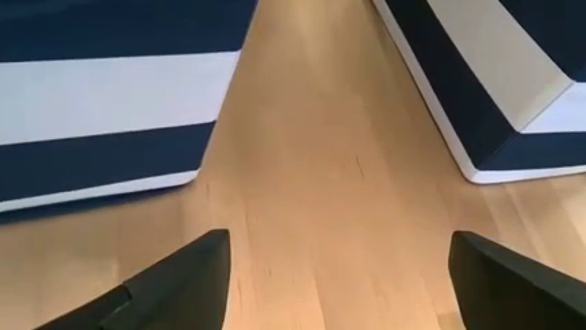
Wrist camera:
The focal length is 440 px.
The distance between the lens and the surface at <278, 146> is 415 millimetres.
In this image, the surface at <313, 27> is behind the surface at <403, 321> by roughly 187 millimetres.
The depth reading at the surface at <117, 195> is 346 millimetres.
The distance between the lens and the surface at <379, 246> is 377 millimetres.
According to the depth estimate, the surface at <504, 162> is 411 millimetres from the camera.
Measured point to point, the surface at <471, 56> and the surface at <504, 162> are 105 millimetres apart.
